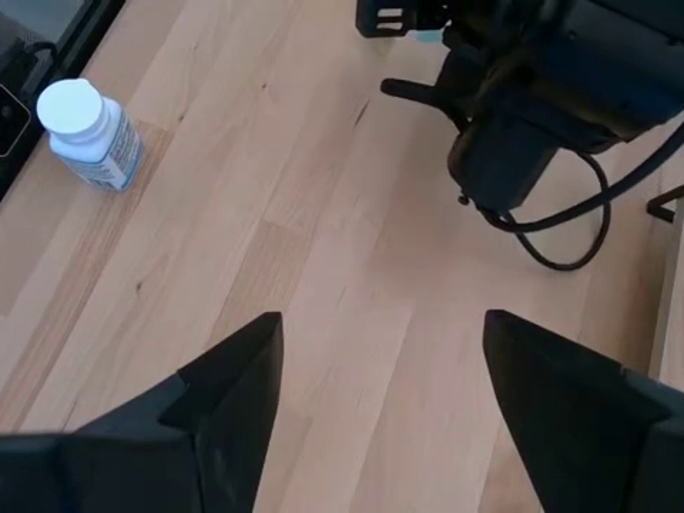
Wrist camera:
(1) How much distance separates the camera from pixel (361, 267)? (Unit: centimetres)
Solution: Close to 38.2 centimeters.
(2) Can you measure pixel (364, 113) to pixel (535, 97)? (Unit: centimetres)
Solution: Looks like 21.5 centimeters.
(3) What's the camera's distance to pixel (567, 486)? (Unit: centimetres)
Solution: Close to 7.9 centimeters.
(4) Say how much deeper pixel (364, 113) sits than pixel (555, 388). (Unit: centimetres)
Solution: Pixel (364, 113) is 33.4 centimeters farther back.
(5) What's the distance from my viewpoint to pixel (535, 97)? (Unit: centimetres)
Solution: Pixel (535, 97) sits about 22.0 centimeters away.
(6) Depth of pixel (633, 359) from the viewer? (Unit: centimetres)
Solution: Estimated at 38.9 centimeters.
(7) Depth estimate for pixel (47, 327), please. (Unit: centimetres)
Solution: Its depth is about 34.5 centimeters.
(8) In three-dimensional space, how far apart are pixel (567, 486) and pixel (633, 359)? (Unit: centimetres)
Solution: It's about 37.6 centimeters.
